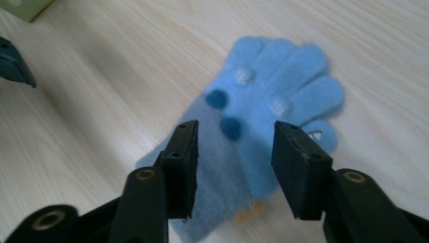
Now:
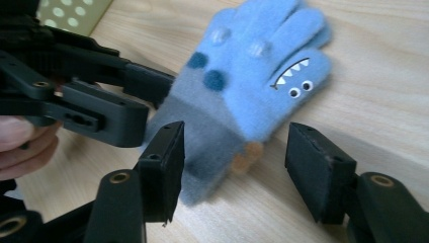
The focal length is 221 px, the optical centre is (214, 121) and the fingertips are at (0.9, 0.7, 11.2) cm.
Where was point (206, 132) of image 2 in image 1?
[215, 179]
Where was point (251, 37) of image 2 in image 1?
[275, 91]
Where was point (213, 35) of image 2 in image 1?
[239, 76]
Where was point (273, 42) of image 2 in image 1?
[294, 102]
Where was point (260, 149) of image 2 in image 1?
[263, 208]
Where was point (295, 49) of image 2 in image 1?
[312, 117]
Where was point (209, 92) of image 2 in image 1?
[224, 137]
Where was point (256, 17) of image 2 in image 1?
[283, 69]
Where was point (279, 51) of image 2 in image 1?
[298, 115]
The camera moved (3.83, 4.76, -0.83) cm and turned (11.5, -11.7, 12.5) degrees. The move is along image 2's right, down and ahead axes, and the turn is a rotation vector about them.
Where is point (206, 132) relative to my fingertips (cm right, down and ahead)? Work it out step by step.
Match in image 1: (215, 179)
Lens distortion: small
With the camera's turn undone = (215, 179) rotated by (-11.5, 11.7, -12.5) degrees = (282, 225)
Parallax in y = 225 − 132 = 93 px
Pixels from centre = 225 − 121 = 104 px
Depth = (focal length × move down − pixels from centre × move ahead) ÷ parallax = (221 × 4.76 − 104 × (-0.83)) ÷ 93 = (1051.96 − (-86.32)) ÷ 93 = 1138.28 ÷ 93 = 12.2 cm
Right of the camera = (x − centre x) × depth ÷ focal length = (206 − 214) × 12.2 ÷ 221 = -0.4 cm
Down from the camera = (y − centre y) × depth ÷ focal length = (132 − 121) × 12.2 ÷ 221 = 0.6 cm
Offset = (right, down, depth) − fingertips = (-0.4, 0.6, 12.2) − (0.9, 0.7, 11.2) = (-1.3, -0.1, 1.0) cm
Between the fingers? maybe
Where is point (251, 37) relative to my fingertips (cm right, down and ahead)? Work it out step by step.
Match in image 1: (275, 91)
Lens distortion: small
With the camera's turn undone = (275, 91) rotated by (-11.5, 11.7, -12.5) degrees = (322, 116)
Parallax in y = 116 − 37 = 79 px
Pixels from centre = 116 − 121 = -5 px
Depth = (focal length × move down − pixels from centre × move ahead) ÷ parallax = (221 × 4.76 − (-5) × (-0.83)) ÷ 79 = (1051.96 − 4.15) ÷ 79 = 1047.81 ÷ 79 = 13.3 cm
Right of the camera = (x − centre x) × depth ÷ focal length = (251 − 214) × 13.3 ÷ 221 = 2.2 cm
Down from the camera = (y − centre y) × depth ÷ focal length = (37 − 121) × 13.3 ÷ 221 = -5.1 cm
Offset = (right, down, depth) − fingertips = (2.2, -5.1, 13.3) − (0.9, 0.7, 11.2) = (1.3, -5.8, 2.1) cm
Between the fingers? no
